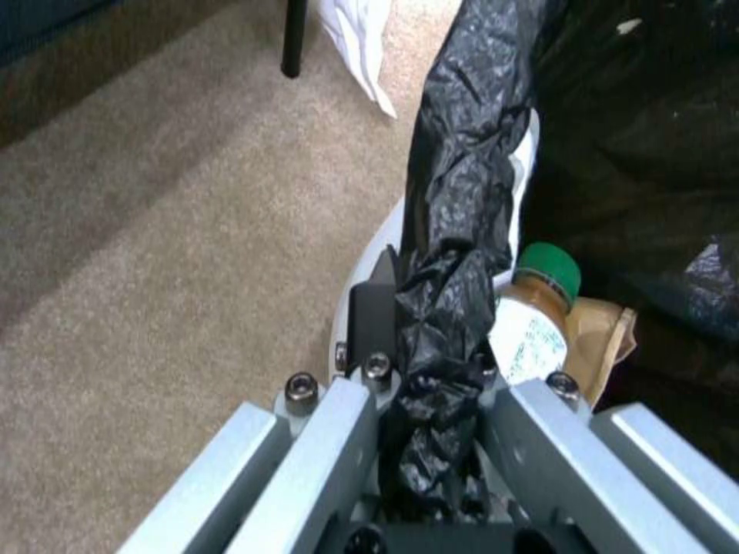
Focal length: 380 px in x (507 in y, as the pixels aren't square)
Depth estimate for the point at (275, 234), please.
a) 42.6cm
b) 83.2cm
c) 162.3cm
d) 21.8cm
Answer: a
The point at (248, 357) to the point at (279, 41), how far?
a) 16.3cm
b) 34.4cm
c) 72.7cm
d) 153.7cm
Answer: b
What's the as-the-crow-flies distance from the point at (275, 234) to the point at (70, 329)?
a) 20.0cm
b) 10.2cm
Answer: a
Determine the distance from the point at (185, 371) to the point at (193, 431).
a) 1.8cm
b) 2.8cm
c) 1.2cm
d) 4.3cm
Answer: d
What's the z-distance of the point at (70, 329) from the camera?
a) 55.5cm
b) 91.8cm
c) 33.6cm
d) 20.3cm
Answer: c
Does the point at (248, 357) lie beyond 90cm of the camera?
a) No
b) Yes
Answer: a
